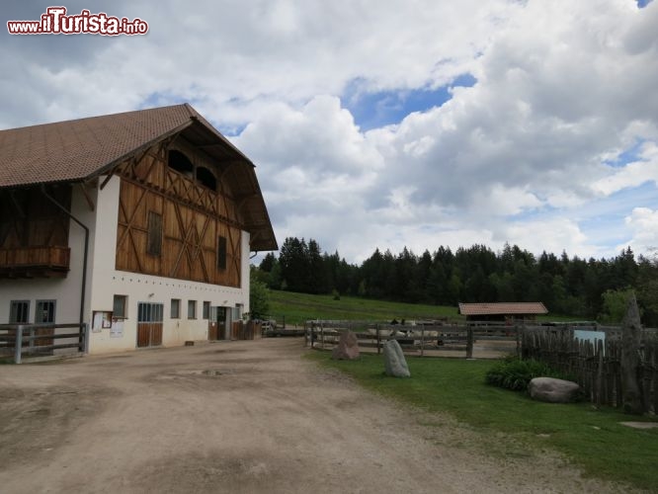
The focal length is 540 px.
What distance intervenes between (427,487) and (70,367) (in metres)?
14.9

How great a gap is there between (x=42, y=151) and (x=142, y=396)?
1889 centimetres

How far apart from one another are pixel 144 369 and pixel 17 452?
32.4 ft

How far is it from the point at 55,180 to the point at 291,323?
42875mm

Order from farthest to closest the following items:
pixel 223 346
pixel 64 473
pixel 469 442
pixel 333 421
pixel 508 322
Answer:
pixel 508 322 > pixel 223 346 > pixel 333 421 > pixel 469 442 > pixel 64 473

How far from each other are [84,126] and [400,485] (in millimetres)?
29383

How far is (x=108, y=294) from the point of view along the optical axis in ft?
76.2

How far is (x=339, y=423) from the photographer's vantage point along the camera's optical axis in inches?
348

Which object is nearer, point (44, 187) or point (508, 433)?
point (508, 433)

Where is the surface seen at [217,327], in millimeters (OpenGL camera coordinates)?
(-7101, -5144, -34250)

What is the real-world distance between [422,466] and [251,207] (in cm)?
3259

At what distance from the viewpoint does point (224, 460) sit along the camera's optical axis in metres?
6.56

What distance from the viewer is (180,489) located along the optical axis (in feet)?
18.2

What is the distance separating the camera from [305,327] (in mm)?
25578

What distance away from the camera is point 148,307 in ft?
87.1

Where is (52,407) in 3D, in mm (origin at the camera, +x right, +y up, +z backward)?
(-5139, -2988, -9977)

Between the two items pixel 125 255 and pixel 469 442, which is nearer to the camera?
pixel 469 442

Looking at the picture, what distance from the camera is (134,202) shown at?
25.5 metres

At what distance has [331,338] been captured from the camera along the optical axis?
25.5 metres

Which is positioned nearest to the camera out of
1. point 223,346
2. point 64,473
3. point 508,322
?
point 64,473

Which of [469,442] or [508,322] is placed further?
[508,322]

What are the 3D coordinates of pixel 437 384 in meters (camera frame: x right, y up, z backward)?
(2.60, -3.31, -12.89)

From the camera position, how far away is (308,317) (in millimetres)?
69688
